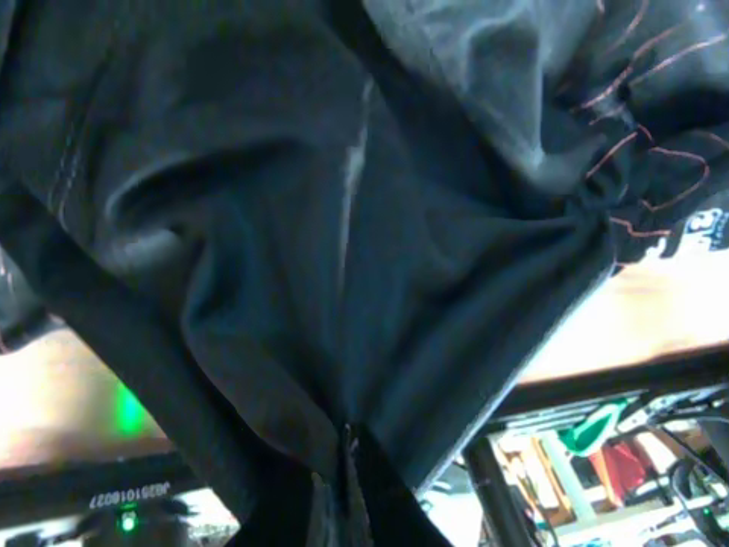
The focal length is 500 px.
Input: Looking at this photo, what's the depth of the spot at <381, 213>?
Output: approximately 14.0 cm
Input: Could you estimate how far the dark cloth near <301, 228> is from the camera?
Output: approximately 12.9 cm
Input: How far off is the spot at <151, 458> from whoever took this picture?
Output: approximately 29.4 cm
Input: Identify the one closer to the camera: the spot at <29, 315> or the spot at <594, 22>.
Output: the spot at <594, 22>
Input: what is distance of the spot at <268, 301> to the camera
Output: approximately 12.9 cm
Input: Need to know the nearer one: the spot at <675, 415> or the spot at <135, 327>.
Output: the spot at <135, 327>
